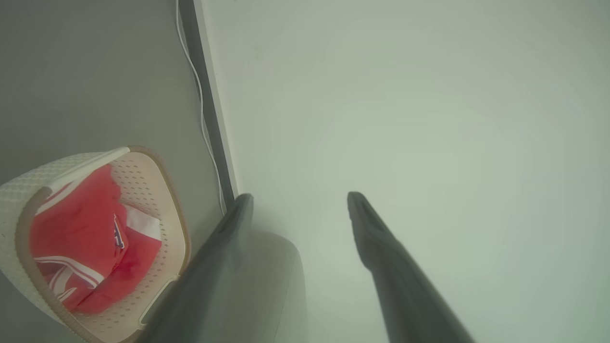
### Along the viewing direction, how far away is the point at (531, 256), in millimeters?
774 millimeters

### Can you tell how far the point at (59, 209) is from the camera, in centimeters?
32.2 centimeters

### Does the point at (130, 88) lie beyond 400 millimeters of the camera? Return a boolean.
true

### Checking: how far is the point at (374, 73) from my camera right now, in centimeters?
65.2 centimeters

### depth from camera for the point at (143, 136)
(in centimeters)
56.5 centimeters

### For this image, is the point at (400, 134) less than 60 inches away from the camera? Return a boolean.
true

